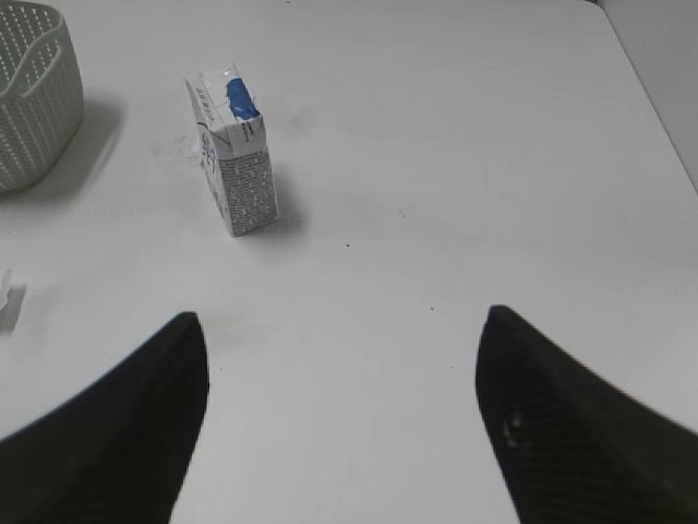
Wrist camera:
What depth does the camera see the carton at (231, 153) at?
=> 33.9 cm
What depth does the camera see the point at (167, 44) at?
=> 55.8 cm
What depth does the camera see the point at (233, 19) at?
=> 59.0 cm
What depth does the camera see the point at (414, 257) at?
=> 39.3 cm
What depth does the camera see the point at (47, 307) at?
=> 36.5 cm
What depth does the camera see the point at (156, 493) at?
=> 9.2 cm
